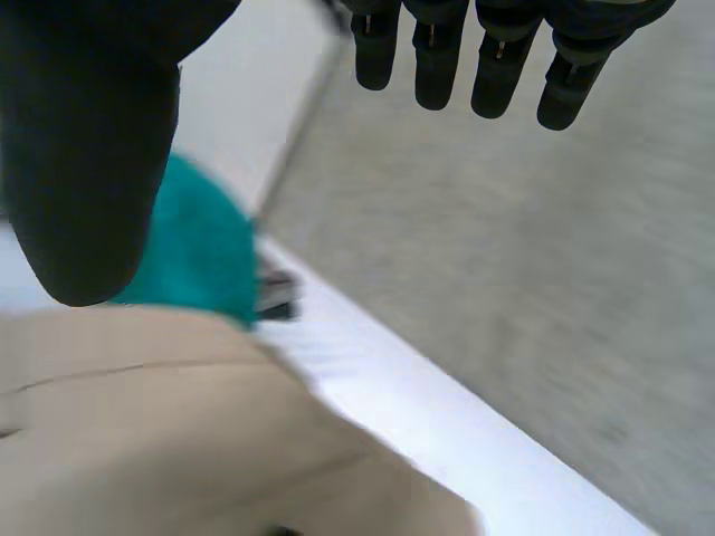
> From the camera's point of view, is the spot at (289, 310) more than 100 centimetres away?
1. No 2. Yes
1. No
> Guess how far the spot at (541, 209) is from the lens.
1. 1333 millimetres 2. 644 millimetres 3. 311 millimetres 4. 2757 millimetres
2. 644 millimetres
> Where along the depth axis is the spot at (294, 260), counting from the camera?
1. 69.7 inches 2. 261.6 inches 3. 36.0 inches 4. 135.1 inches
3. 36.0 inches
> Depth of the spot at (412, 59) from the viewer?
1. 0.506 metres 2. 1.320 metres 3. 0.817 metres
3. 0.817 metres
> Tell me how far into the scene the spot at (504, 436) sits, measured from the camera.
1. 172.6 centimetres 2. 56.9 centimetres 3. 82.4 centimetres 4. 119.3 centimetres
2. 56.9 centimetres
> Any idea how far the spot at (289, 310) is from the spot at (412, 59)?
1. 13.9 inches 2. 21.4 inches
2. 21.4 inches
